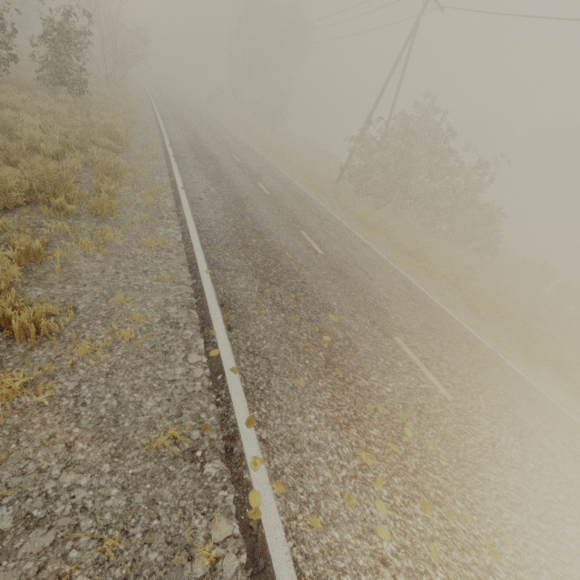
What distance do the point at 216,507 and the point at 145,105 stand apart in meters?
26.8

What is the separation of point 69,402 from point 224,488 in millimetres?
1813

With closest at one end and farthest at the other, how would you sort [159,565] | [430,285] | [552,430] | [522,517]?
[159,565], [522,517], [552,430], [430,285]

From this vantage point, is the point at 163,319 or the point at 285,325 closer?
the point at 163,319

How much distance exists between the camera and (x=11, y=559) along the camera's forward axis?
202cm

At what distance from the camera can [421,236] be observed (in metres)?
17.5

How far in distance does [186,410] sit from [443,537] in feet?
9.96

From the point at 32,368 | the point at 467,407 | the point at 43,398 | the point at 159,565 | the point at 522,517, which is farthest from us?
the point at 467,407

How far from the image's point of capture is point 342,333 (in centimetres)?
541

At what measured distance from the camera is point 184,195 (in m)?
8.73

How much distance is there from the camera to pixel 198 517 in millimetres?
2586

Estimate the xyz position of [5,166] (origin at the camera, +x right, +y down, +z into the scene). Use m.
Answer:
(-6.26, -2.73, 6.39)

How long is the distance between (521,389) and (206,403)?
6721 millimetres

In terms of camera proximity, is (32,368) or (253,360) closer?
(32,368)

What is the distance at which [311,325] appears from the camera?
530 cm

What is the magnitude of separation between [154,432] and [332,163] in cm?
3124

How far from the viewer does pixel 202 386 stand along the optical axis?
3.68 metres

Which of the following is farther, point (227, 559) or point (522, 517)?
point (522, 517)

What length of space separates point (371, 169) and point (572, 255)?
110ft

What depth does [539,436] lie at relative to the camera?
198 inches

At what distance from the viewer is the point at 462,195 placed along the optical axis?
57.7ft

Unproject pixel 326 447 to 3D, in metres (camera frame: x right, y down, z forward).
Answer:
(0.43, 1.84, 3.40)
